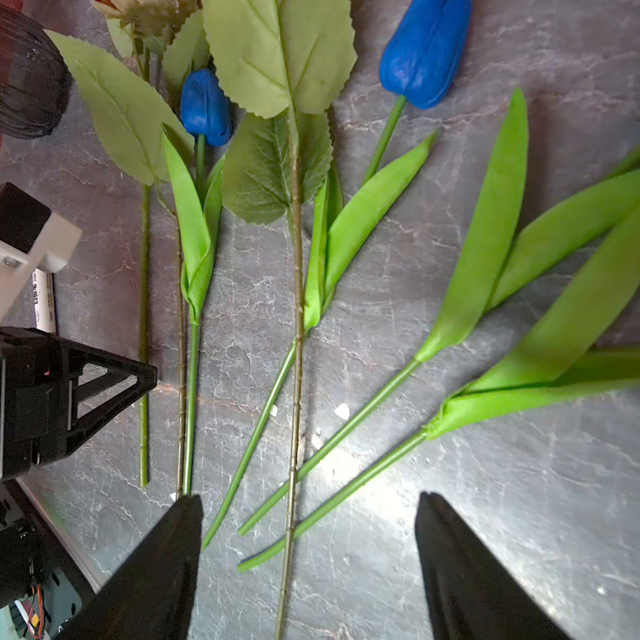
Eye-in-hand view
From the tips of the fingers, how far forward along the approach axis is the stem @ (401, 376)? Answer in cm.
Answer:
8.4 centimeters
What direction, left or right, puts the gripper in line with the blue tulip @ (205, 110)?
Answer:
Left
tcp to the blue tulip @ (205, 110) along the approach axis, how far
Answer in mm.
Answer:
191 millimeters
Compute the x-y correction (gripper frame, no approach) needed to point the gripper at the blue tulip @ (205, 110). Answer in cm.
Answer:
Left 6.3 centimeters, up 9.3 centimeters
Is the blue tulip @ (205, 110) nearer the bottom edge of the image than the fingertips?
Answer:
No
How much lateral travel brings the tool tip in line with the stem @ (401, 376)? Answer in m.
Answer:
Right 0.047 meters
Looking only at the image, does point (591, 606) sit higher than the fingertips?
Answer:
No
